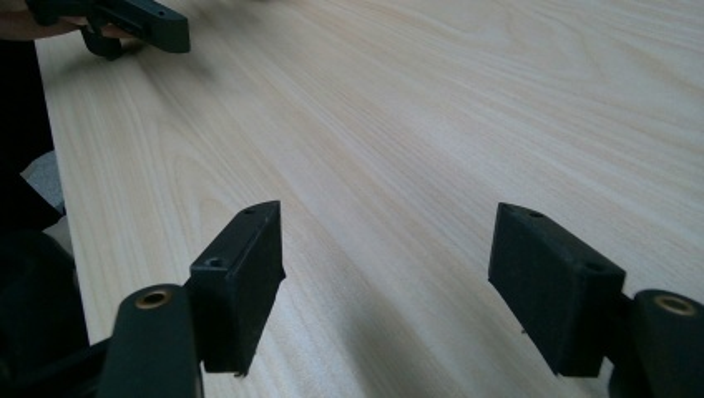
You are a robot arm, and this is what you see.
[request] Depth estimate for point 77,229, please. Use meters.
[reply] About 0.188 meters
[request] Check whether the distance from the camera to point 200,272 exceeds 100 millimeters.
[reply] No
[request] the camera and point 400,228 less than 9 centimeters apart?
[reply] No
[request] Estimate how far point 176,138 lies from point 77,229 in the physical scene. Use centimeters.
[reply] About 7.0 centimeters
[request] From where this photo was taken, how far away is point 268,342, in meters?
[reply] About 0.127 meters
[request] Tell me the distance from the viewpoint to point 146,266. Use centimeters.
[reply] About 16.1 centimeters
